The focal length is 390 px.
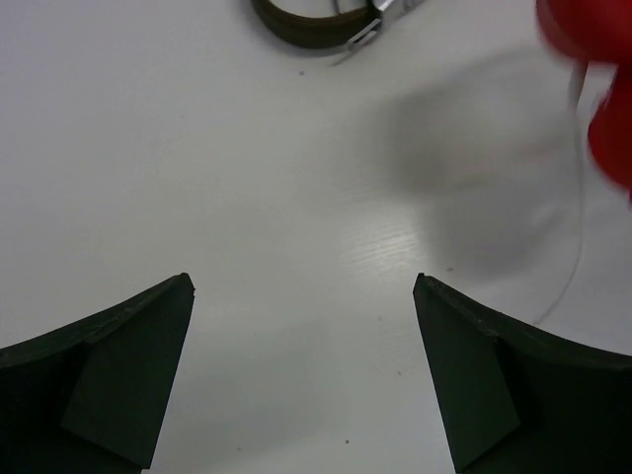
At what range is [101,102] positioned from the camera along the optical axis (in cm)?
33.5

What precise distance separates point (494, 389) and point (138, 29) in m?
0.399

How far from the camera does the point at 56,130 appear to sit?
1.081 ft

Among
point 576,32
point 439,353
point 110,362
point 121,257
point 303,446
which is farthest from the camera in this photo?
point 121,257

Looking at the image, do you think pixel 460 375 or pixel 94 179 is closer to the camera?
pixel 460 375

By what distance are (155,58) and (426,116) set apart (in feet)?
0.807

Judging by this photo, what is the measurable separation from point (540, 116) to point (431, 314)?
29.8 cm

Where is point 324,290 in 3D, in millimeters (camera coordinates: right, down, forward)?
(4, 43, 313)

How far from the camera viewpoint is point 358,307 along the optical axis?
0.311 metres

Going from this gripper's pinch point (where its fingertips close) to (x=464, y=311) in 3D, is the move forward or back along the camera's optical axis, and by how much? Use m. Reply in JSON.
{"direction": "back", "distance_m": 0.046}

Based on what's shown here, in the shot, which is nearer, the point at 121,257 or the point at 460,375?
the point at 460,375

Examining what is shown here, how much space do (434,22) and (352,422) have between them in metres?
0.356

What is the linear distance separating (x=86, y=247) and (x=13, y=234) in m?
0.062

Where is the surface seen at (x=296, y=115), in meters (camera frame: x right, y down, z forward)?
(-0.020, -0.107, 0.337)

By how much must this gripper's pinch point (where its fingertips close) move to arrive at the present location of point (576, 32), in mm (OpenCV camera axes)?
(127, -115, 30)

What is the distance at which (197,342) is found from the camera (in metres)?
0.304

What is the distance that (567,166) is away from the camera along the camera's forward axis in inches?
13.21

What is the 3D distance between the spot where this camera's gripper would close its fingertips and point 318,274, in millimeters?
166

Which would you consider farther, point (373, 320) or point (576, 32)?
point (373, 320)

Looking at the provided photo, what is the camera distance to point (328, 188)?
32.7cm

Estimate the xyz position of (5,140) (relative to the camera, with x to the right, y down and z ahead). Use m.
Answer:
(-0.268, -0.083, 0.327)

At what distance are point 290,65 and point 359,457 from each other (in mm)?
330

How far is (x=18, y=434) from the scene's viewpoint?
6.5 cm

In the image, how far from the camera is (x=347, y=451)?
0.293 metres

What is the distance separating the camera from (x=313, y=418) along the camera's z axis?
297mm

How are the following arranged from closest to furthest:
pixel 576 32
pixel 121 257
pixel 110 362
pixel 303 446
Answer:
pixel 110 362, pixel 576 32, pixel 303 446, pixel 121 257

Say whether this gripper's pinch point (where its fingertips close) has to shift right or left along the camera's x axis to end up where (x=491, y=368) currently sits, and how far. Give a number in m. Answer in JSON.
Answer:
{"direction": "right", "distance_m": 0.045}
